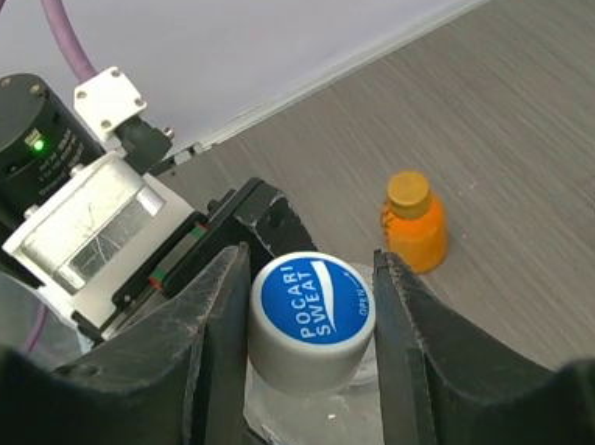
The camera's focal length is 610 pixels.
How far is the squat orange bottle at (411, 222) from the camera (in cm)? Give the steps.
Actual size ≈ 5.9 cm
Edges: (382, 224), (444, 220)
Size in the image = √((444 − 382)² + (224 − 220)²) = 62 px
Depth = focal length × actual size / size in the image = 610 × 5.9 / 62 = 58.0 cm
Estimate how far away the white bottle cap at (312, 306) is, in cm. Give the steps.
Actual size ≈ 3.0 cm
Edges: (312, 252), (312, 394)
Size in the image = 394 − 252 = 142 px
Depth = focal length × actual size / size in the image = 610 × 3.0 / 142 = 12.9 cm
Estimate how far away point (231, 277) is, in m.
0.118
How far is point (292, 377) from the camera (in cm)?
12.1
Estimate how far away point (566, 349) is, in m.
0.561
